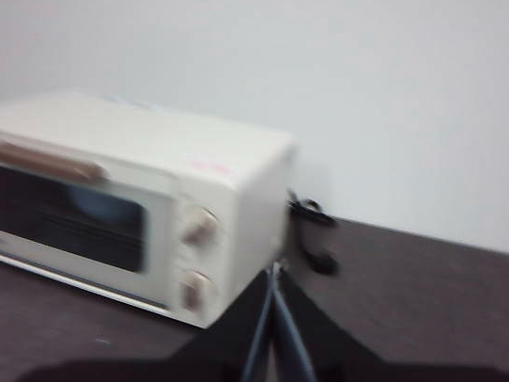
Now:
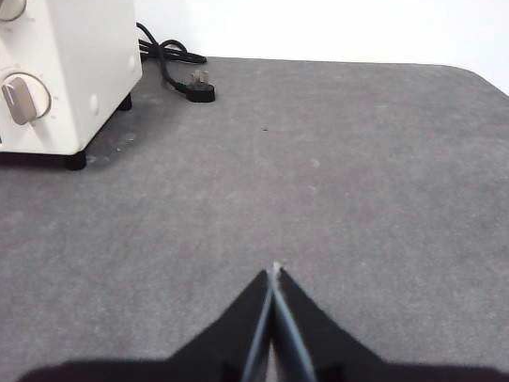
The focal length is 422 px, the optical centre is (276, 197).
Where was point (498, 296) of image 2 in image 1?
out of view
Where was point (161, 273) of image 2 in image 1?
out of view
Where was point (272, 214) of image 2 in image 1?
out of view
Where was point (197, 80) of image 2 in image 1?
[324, 256]
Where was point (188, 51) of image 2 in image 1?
[322, 212]
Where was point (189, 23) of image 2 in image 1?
[326, 189]
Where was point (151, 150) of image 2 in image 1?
hidden
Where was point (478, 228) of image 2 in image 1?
out of view
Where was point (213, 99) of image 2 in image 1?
[334, 273]
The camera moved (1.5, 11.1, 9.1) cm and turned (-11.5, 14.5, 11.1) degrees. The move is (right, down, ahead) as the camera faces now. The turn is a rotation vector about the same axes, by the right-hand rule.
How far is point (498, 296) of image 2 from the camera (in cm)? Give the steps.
Same point in image 1: out of view, so can't triangulate
Depth ≈ 29.5 cm
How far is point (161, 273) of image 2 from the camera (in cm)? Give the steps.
Same point in image 1: out of view, so can't triangulate
Depth ≈ 29.2 cm
